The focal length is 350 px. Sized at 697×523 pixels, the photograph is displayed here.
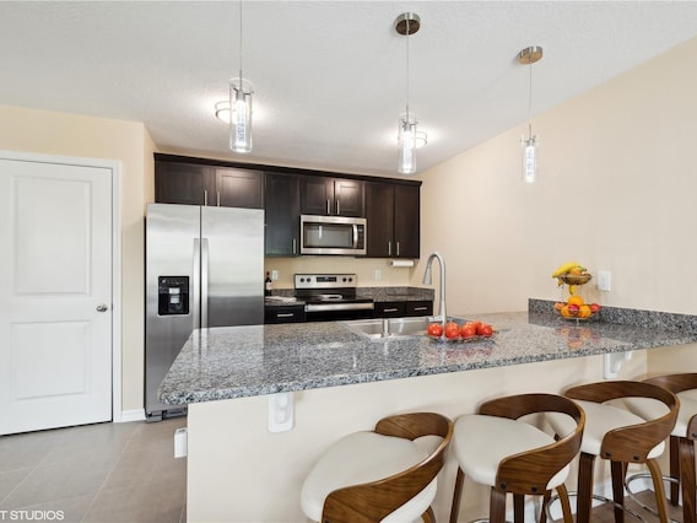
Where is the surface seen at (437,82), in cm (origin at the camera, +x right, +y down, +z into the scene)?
(55, -110, 214)

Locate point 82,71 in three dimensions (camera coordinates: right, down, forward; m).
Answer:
(-1.57, -1.12, 2.11)

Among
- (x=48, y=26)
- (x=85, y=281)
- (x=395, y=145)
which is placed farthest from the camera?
(x=395, y=145)

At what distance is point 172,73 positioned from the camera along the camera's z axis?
210 centimetres

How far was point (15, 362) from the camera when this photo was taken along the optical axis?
2.62 m

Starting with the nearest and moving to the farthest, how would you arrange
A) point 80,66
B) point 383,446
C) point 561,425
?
point 383,446
point 561,425
point 80,66

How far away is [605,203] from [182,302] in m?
3.10

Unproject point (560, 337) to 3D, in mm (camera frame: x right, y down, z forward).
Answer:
(993, 354, 1607)

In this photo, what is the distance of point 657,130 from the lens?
6.03 ft

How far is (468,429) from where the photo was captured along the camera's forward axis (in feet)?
4.21

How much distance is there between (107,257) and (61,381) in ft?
3.23

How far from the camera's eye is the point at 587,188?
2.20 m

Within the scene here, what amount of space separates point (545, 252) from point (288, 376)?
7.25 feet

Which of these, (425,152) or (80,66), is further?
(425,152)

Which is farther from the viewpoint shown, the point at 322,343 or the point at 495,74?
the point at 495,74

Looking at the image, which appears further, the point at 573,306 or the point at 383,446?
the point at 573,306

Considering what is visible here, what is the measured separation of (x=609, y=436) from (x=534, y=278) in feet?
5.14

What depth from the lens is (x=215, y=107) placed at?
2537 millimetres

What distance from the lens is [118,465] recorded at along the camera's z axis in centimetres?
219

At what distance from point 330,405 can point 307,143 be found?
2581mm

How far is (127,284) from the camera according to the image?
2845 millimetres

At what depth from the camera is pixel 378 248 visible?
4.12m

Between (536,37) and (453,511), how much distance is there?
216 cm
